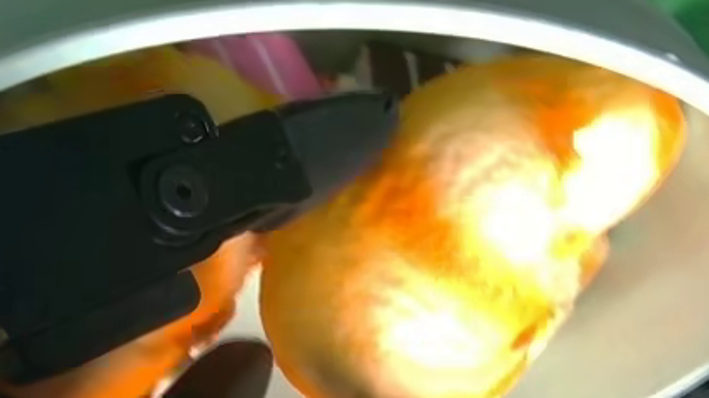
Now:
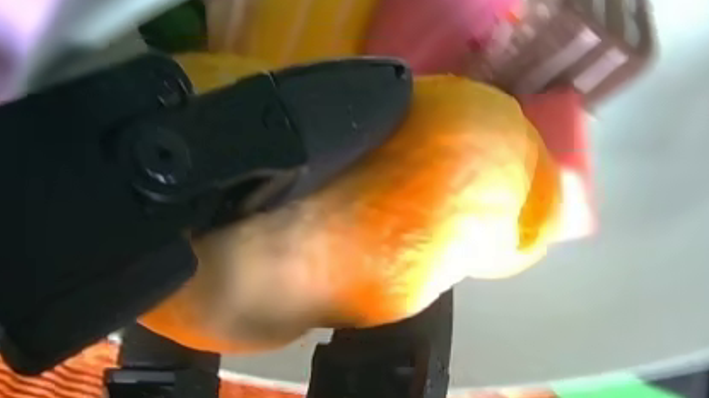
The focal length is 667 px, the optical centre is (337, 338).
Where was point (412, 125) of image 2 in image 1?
moved
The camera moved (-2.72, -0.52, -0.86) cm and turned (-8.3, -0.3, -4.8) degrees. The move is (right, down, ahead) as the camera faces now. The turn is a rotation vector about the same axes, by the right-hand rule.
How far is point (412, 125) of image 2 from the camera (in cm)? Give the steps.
In image 1: it moved, so can't triangulate
Estimated depth: about 10.4 cm
